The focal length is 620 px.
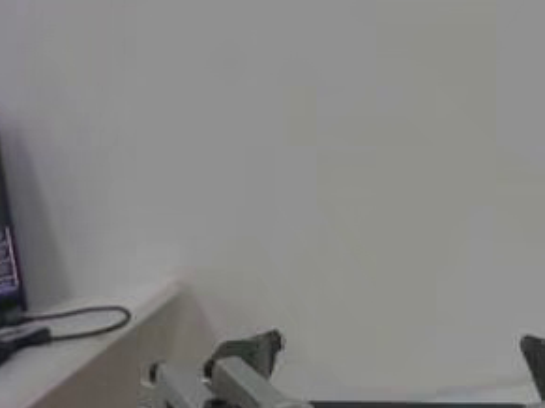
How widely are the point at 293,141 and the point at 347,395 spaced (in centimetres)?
30.8

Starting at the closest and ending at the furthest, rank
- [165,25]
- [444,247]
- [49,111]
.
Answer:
[444,247], [165,25], [49,111]

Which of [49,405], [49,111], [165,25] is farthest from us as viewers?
[49,405]

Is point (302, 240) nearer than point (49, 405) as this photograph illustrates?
Yes

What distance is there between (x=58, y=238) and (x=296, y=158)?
316 millimetres

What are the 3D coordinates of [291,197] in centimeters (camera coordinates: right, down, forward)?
(2.4, -0.8, 71.9)

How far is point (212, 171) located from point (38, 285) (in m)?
0.271

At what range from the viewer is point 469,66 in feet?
2.107

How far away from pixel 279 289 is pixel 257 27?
11.91 inches

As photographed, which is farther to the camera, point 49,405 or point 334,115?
point 49,405

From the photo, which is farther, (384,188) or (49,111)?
(49,111)

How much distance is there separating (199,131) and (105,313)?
22.5cm

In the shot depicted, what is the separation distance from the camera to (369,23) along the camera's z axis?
0.667m

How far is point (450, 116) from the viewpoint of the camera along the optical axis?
656 mm

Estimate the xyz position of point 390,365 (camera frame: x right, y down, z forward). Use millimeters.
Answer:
(139, 190, 714)

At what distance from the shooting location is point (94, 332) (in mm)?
597

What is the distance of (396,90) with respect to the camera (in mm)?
669

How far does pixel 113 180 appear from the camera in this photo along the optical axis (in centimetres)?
77.7

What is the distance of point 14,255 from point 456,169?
51.8cm

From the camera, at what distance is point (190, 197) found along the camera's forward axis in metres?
0.753

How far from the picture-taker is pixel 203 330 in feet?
2.537

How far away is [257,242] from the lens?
738 mm

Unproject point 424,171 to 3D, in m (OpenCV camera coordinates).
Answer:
(0.170, -0.037, 0.672)
